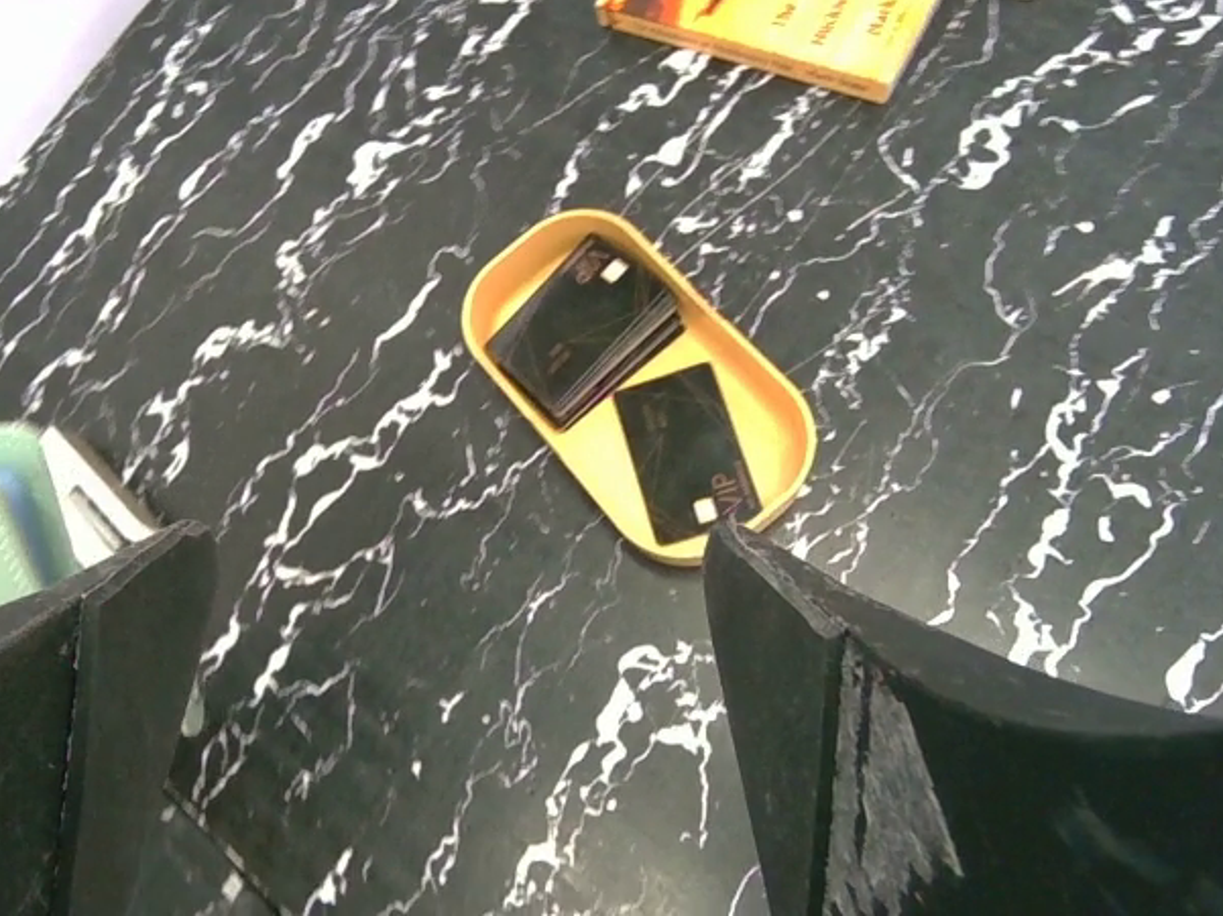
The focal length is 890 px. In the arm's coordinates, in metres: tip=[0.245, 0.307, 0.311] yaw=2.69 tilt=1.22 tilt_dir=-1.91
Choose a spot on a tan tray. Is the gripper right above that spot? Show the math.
Tan tray: pixel (768, 406)
Spot straight below the gripper: (666, 667)
Gap right in the picture ≈ 0.059 m
Gap up in the picture ≈ 0.121 m
Picture right, in the arm's axes = (cos(yaw), sin(yaw)) = (cos(2.69), sin(2.69)) = (-0.900, 0.436)
Picture up, in the arm's axes = (-sin(yaw), cos(yaw)) = (-0.436, -0.900)
Move = gap right · picture right + gap up · picture up = 0.059 · (-0.900, 0.436) + 0.121 · (-0.436, -0.900) = (-0.106, -0.083) m
Target = tip + move = (0.245, 0.307) + (-0.106, -0.083) = (0.139, 0.224) m
Length of the move = √((-0.106)² + (-0.083)²) = 0.135 m
Lined up (within 0.02 m)? 0.135 ≥ 0.02, so no
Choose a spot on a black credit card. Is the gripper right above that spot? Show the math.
Black credit card: pixel (562, 347)
Spot straight below the gripper: (666, 667)
Gap right in the picture ≈ -0.039 m
Gap up in the picture ≈ 0.158 m
Picture right, in the arm's axes = (cos(yaw), sin(yaw)) = (cos(2.69), sin(2.69)) = (-0.900, 0.436)
Picture up, in the arm's axes = (-sin(yaw), cos(yaw)) = (-0.436, -0.900)
Move = gap right · picture right + gap up · picture up = -0.039 · (-0.900, 0.436) + 0.158 · (-0.436, -0.900) = (-0.034, -0.159) m
Target = tip + move = (0.245, 0.307) + (-0.034, -0.159) = (0.211, 0.148) m
Length of the move = √((-0.034)² + (-0.159)²) = 0.163 m
Lined up (within 0.02 m)? 0.163 ≥ 0.02, so no
